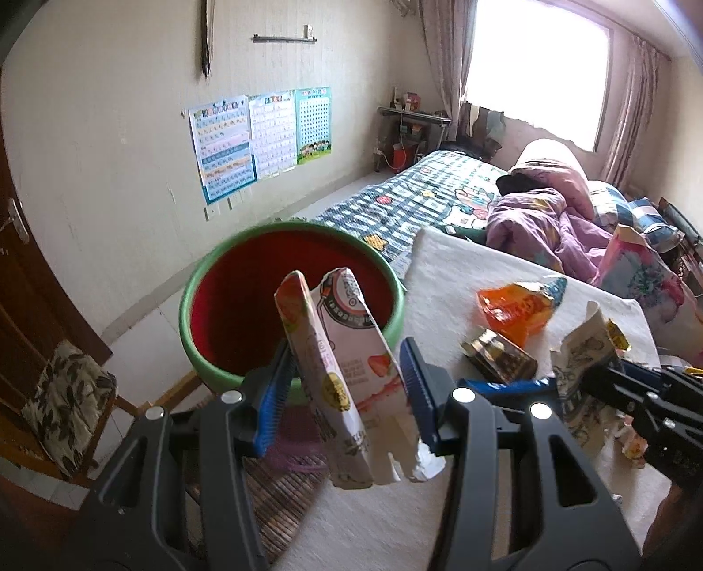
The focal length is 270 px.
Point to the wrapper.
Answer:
(585, 352)

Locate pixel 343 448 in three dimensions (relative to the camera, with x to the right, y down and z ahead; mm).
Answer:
(-3, 55, 80)

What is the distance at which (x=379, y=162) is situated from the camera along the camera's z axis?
8.842ft

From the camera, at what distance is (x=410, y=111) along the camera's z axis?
2.269 metres

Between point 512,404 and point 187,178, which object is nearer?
point 512,404

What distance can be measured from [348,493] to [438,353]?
16.9 cm

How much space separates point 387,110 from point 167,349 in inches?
108.02

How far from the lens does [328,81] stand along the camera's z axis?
1.608m

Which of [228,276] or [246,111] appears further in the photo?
[246,111]

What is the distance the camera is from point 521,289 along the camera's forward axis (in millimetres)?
290

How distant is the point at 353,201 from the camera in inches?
46.54

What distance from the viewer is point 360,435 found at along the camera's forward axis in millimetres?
84

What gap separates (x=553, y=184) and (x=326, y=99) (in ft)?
5.503

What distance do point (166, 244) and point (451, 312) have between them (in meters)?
1.474

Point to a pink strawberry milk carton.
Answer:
(346, 379)

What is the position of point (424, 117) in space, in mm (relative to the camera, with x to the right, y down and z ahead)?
(730, -1664, 2262)

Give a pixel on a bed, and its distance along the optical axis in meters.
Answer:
(417,193), 1.309 meters

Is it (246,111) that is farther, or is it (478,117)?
(478,117)

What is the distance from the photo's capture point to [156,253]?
1.185 m

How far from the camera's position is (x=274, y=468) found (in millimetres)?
485
